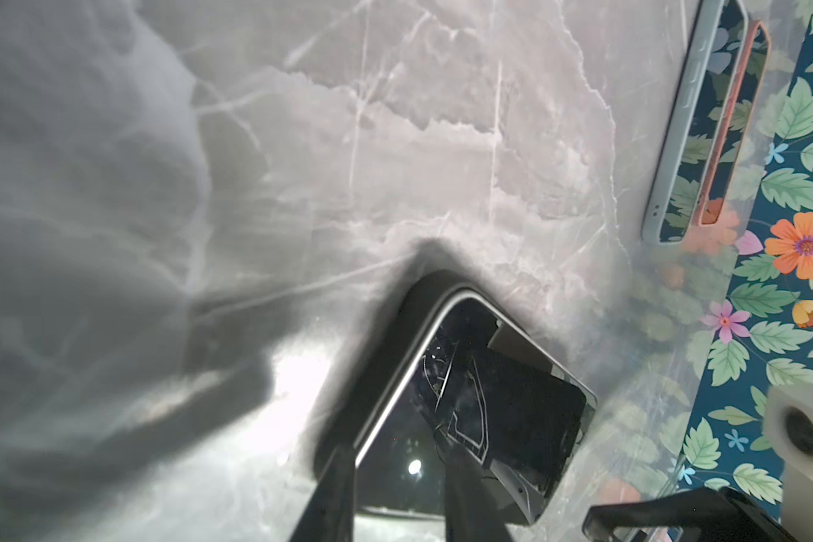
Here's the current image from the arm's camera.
Q1. Does the TCP fall short of the phone @ 525,416 after 0.1 metres along its heading? Write 1 for yes and 0 for no.
A1. 0

Q2. My fingers vs the phone @ 525,416: how far apart, left to right (metres)?
A2. right 0.053

